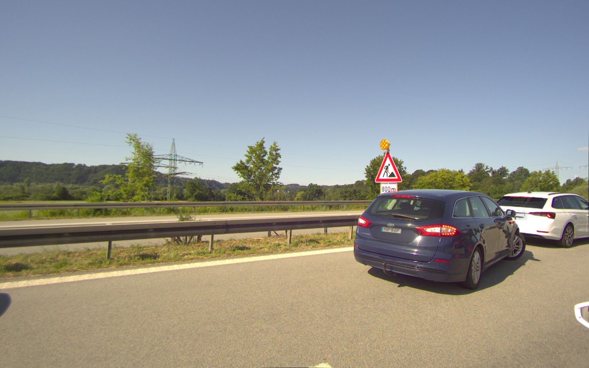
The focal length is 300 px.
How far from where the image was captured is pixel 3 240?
4799 mm

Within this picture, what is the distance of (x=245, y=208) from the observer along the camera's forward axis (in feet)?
76.8

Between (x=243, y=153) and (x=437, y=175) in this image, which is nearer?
(x=243, y=153)

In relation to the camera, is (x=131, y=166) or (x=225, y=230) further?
(x=131, y=166)

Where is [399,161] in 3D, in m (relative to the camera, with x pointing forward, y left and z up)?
(41.42, -14.13, 3.22)

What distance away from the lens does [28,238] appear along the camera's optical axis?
16.3 feet

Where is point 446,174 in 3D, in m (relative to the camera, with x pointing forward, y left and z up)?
(44.42, -22.05, 1.74)

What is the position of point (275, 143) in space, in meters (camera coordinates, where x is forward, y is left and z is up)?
(28.27, 1.96, 3.87)

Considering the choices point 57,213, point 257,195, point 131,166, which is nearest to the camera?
point 57,213

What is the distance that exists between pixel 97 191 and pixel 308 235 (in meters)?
17.1

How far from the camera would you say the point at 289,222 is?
736 centimetres

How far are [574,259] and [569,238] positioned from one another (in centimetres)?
370

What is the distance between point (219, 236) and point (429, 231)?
6300 millimetres

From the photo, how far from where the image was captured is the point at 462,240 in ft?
14.4

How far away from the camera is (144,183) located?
2158cm

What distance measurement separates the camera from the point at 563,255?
6.91m

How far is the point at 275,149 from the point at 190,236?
2180 cm

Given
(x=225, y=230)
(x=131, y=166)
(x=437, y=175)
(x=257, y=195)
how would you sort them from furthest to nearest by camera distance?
(x=437, y=175) > (x=257, y=195) > (x=131, y=166) > (x=225, y=230)

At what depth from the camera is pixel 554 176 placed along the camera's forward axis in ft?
194

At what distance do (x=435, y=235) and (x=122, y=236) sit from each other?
5.35 meters

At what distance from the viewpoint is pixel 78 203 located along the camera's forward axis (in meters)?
16.2

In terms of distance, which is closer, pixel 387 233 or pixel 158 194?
pixel 387 233

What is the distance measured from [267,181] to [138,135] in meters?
11.8
